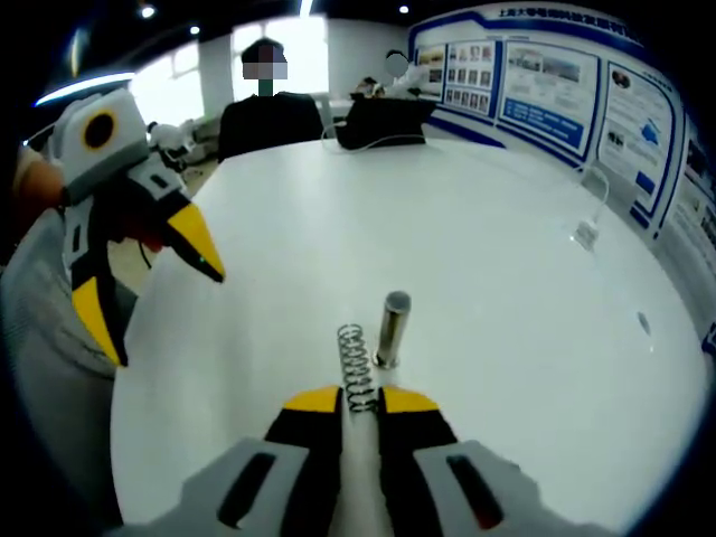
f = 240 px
Prompt: Can you tell me which is farther away, the pin @ (x=392, y=324) or the spring @ (x=356, y=363)?
Response: the spring

Prompt: How much further from the camera does the point at (x=412, y=152) appear to be than the point at (x=512, y=422)?
Response: approx. 35.6cm

Prompt: The point at (x=461, y=95) and the point at (x=436, y=272): which is further from the camera?
Response: the point at (x=461, y=95)

Prompt: From the spring @ (x=356, y=363), how far is the pin @ (x=392, y=324)?
Response: approx. 5.0cm

Prompt: Let me know the depth of the point at (x=225, y=331).
Response: approx. 14.7cm

